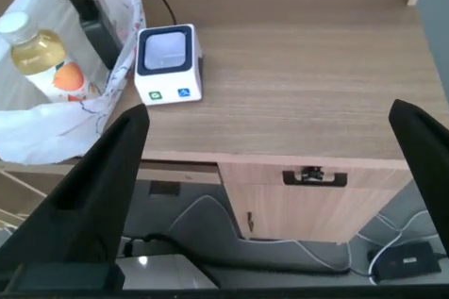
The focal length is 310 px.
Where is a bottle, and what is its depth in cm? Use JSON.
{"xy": [41, 59], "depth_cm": 38.2}
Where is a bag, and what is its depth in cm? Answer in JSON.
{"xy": [40, 132], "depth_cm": 40.9}
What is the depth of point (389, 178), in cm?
52.4
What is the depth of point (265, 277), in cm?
100.5
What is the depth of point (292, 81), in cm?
51.3
